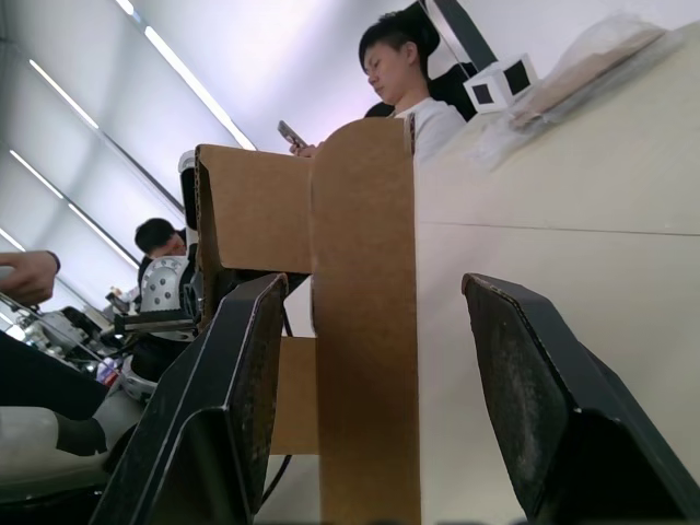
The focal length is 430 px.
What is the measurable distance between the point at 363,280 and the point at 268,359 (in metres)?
0.030

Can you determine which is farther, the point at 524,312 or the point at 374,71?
the point at 374,71

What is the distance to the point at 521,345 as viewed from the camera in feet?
0.234

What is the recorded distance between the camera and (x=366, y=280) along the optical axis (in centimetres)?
9.8

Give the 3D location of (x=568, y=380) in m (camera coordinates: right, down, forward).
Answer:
(0.032, 0.018, 0.062)

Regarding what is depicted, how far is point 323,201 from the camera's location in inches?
4.01

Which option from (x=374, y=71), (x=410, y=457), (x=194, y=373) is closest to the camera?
(x=194, y=373)

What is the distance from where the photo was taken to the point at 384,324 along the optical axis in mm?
96

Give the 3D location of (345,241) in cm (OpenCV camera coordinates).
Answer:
(-0.1, -0.4, 10.0)

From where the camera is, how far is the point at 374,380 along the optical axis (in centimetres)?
9.5

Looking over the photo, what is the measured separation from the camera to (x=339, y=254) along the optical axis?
0.100 metres

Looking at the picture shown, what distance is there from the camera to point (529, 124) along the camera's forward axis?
1.947 ft

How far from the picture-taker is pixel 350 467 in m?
0.097

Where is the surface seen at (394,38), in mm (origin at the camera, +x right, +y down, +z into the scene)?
(133, -662, 1274)

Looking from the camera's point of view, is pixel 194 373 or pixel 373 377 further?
pixel 373 377

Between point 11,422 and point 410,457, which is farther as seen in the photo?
point 11,422

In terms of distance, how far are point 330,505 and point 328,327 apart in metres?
0.043

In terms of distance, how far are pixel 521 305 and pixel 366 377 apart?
0.038m

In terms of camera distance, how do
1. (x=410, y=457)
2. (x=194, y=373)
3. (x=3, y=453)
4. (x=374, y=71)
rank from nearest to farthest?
1. (x=194, y=373)
2. (x=410, y=457)
3. (x=3, y=453)
4. (x=374, y=71)

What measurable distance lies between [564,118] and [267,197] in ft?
1.854

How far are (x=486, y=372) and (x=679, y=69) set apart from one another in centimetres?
55.4

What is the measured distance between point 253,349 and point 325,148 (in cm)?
5.6

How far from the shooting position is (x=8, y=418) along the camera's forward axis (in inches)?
12.61
